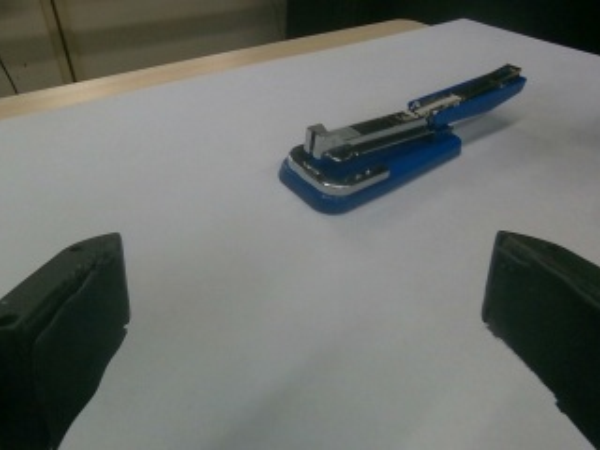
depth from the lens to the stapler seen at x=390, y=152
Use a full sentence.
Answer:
Along the camera's viewing axis, the stapler seen at x=390, y=152 is 271 millimetres out.
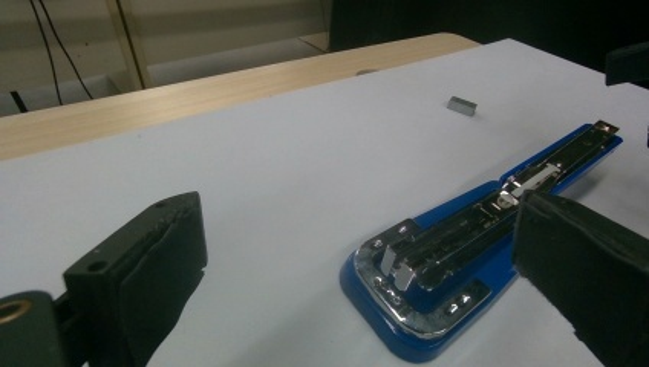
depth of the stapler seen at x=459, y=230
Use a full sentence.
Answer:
Along the camera's viewing axis, the stapler seen at x=459, y=230 is 154 millimetres out.
